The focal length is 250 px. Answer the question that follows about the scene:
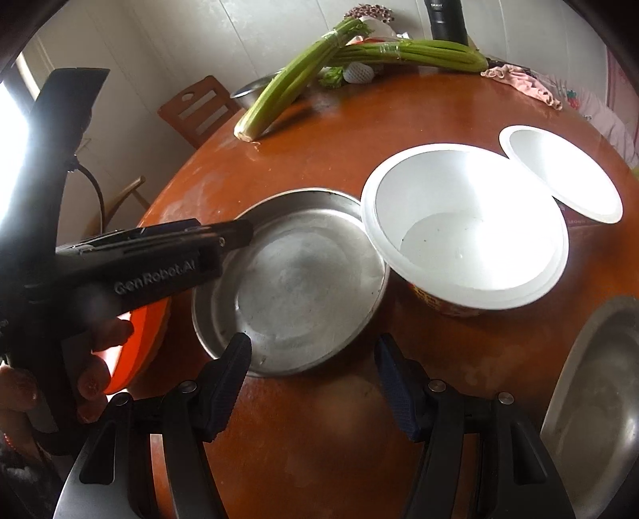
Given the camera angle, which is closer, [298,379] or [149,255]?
[149,255]

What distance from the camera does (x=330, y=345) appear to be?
0.435 feet

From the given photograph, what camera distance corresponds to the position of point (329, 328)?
0.14m

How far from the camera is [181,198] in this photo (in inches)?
12.60

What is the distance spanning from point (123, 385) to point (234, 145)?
0.38 metres

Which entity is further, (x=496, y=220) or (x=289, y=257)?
(x=289, y=257)

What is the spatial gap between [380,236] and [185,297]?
0.17m

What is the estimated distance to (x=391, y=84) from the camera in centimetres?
34.8

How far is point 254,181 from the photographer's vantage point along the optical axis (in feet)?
0.87

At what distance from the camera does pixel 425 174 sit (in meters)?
0.13

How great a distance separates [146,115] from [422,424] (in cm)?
139.6

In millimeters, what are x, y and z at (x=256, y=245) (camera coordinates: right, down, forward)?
(-47, -22, 195)

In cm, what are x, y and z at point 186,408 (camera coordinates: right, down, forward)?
(-4.1, 4.3, 6.3)

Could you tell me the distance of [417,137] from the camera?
22.5 cm

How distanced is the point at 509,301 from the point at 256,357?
136 millimetres

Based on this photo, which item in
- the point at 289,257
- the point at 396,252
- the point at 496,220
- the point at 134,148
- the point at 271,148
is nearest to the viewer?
the point at 396,252

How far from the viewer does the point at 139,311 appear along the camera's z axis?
14.7 cm
